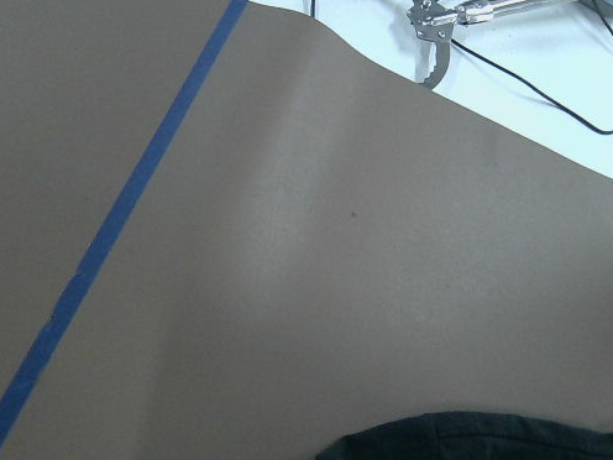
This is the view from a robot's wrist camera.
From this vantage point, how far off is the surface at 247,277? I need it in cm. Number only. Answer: 31.4
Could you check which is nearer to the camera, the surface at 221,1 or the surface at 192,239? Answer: surface at 192,239
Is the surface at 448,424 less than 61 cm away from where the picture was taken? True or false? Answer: true
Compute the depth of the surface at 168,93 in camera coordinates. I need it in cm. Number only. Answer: 34.3
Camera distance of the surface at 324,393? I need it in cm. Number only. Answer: 30.2
